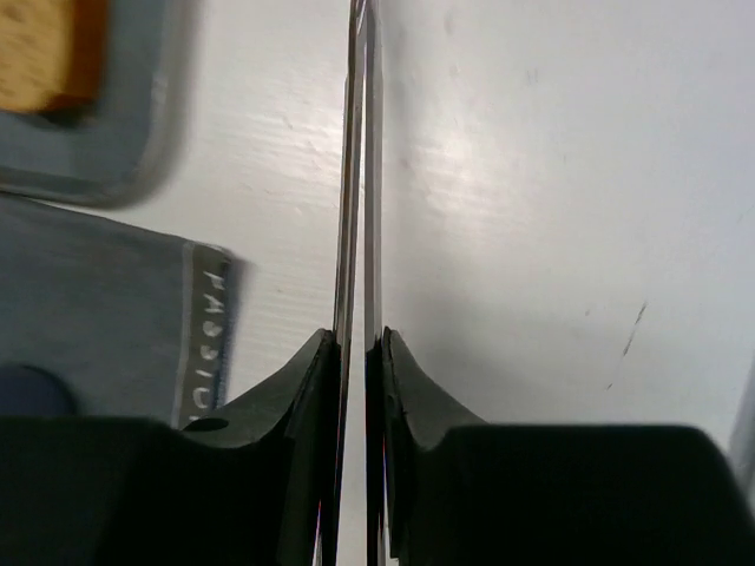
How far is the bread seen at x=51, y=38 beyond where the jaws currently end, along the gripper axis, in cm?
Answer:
13.9 cm
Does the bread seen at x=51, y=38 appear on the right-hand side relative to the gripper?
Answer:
no
